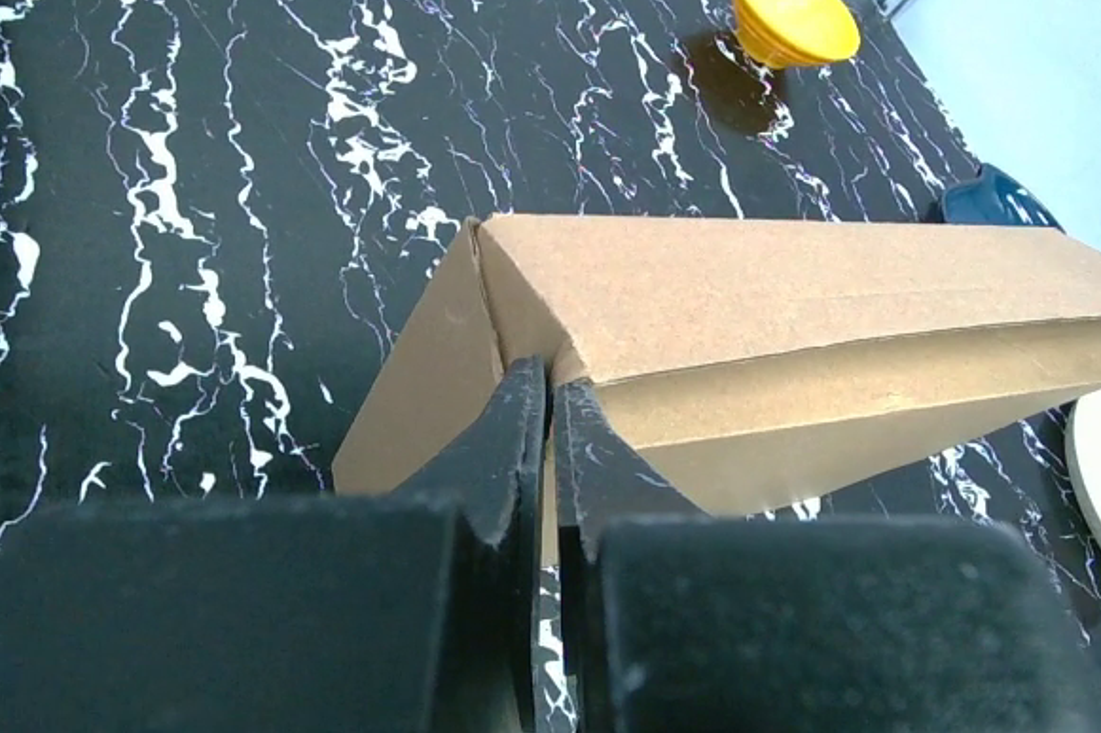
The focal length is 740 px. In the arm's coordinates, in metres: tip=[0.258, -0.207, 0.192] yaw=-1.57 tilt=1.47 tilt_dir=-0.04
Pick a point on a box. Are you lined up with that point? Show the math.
Box: pixel (681, 303)
Where the gripper would land if lowered vertically: (554, 388)
Gap right in the picture: about 0.026 m
Gap up in the picture: about 0.023 m
Picture right, in the arm's axes = (cos(yaw), sin(yaw)) = (cos(-1.57), sin(-1.57)) = (0.001, -1.000)
Picture up, in the arm's axes = (-sin(yaw), cos(yaw)) = (1.000, 0.001)
Move = gap right * picture right + gap up * picture up = 0.026 * (0.001, -1.000) + 0.023 * (1.000, 0.001) = (0.023, -0.026) m
Target = tip + move = (0.258, -0.207) + (0.023, -0.026) = (0.281, -0.233) m
Length of the move = sqrt(0.023^2 + (-0.026)^2) = 0.035 m
Lined up (within 0.02 m)? 0.035 >= 0.02, so no
